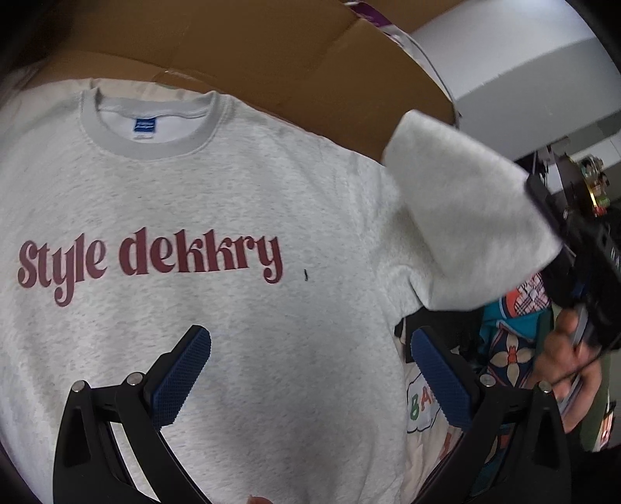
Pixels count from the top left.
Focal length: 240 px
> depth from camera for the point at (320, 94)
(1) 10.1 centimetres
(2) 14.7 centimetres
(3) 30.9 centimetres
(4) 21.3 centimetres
(3) 30.9 centimetres
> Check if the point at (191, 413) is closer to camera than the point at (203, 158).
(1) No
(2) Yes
(2) Yes
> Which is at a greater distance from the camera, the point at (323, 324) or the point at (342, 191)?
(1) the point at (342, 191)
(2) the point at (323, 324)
(1) the point at (342, 191)
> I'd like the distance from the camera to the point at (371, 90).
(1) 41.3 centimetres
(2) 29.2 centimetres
(2) 29.2 centimetres
